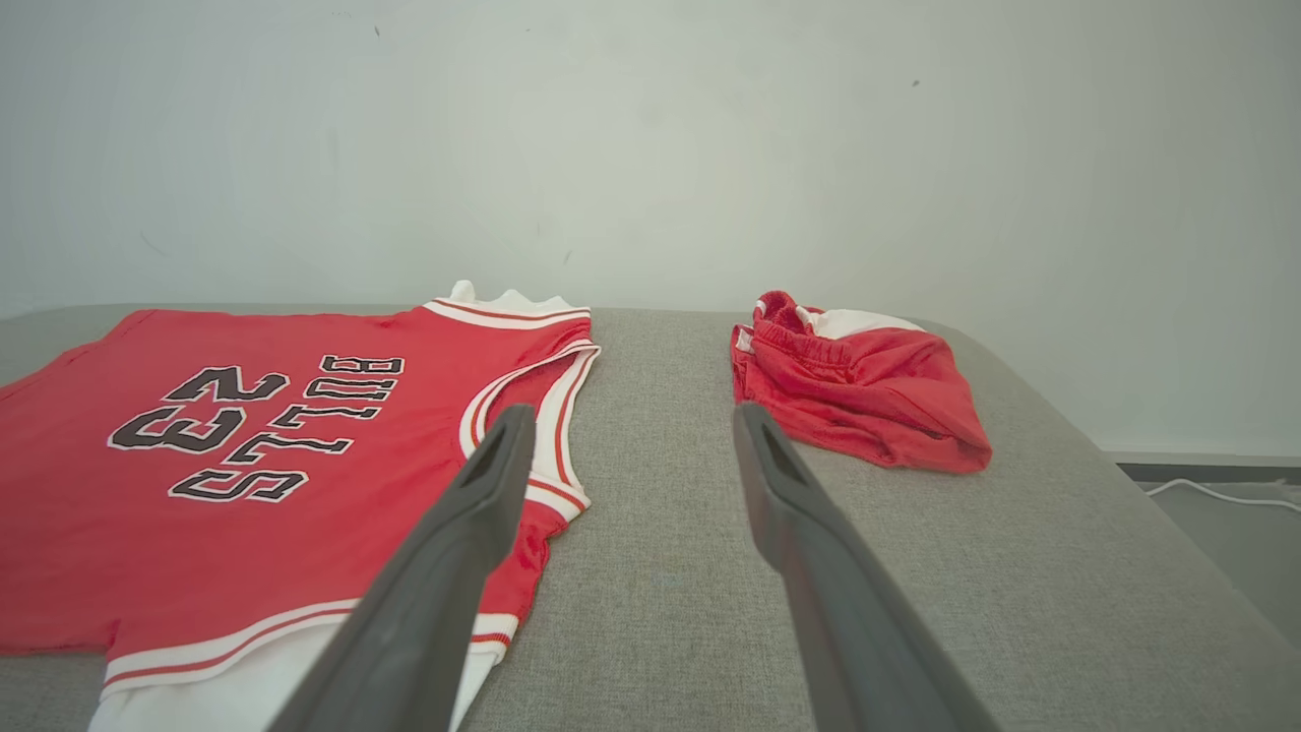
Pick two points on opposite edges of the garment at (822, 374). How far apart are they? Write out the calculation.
True size ≈ 16.2 cm
Opposite edges: (731, 352), (975, 413)
Size in the image = √((975 - 731)² + (413 - 352)²) = 252 px
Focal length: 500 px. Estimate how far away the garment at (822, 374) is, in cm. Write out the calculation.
Distance = focal length × true size / size in the image = 500 × 16.2 / 252 = 32.1 cm
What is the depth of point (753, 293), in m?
0.631
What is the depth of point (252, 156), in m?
0.569
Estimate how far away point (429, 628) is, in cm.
6.4
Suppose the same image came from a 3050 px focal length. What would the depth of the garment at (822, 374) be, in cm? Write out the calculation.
Distance = focal length × true size / size in the image = 3050 × 16.2 / 252 = 196.1 cm
